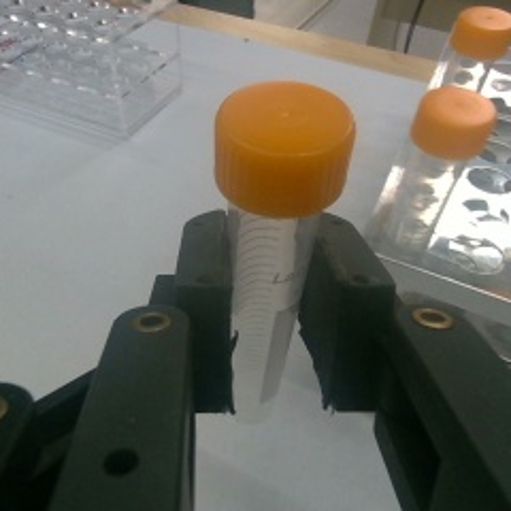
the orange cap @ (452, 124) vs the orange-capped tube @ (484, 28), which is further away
The orange-capped tube
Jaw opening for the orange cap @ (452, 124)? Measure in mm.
19 millimetres
